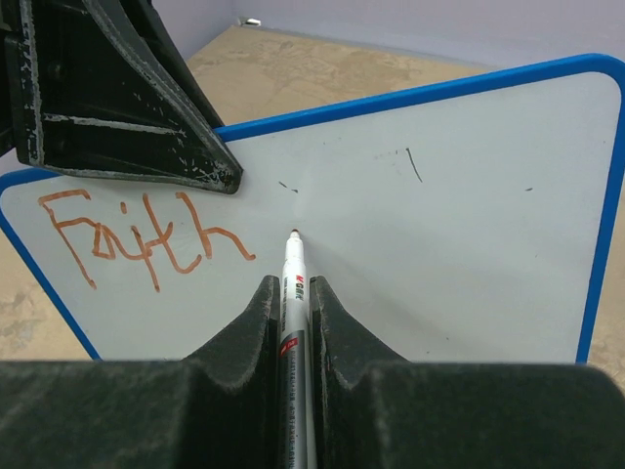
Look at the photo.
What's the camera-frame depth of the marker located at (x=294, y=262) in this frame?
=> 16.9 centimetres
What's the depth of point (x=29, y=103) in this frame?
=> 14.9 centimetres
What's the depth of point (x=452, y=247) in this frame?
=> 21.6 centimetres
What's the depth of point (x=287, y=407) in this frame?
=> 9.9 centimetres
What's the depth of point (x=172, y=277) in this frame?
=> 23.2 centimetres
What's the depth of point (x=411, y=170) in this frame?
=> 19.4 centimetres
